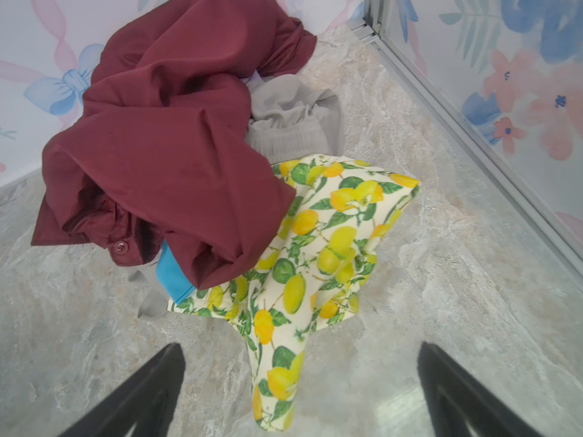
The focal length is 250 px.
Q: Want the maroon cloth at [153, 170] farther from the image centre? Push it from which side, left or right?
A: Right
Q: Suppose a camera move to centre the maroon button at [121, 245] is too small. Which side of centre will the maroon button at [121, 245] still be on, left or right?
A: Left
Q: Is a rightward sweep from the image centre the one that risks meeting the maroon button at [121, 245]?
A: No
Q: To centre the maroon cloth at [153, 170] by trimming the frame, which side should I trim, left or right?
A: Right
